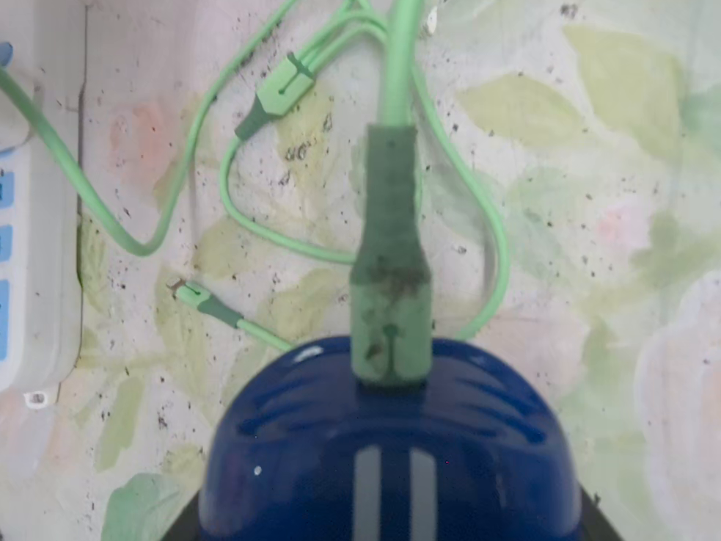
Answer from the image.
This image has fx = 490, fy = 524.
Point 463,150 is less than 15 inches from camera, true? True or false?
True
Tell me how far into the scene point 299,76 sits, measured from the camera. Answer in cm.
19.7
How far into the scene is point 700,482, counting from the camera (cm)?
13.7
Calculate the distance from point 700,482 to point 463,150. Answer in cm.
11.7
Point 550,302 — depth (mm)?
156
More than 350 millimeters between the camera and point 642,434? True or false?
False
